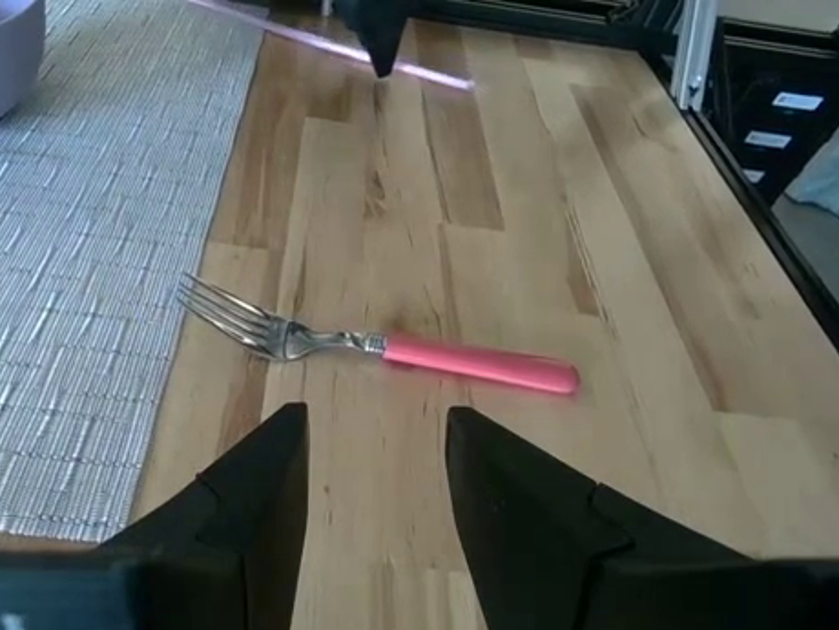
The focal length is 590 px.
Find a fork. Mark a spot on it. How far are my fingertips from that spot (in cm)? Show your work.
Where the fingertips would meet: at (389, 440), depth ≈ 11.0 cm
Fork: at (374, 347), depth ≈ 28.5 cm
Ahead = object depth - fingertip depth = 28.5 - 11.0 = 17.5 cm
Right of the fingertips ≈ 0.9 cm
Down from the fingertips ≈ -1.4 cm
Total distance = √(ahead² + right² + down²) = √(17.5² + 0.9² + (-1.4)²) = 17.6 cm
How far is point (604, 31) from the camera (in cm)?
56.8
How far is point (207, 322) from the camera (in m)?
0.290
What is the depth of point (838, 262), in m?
1.939
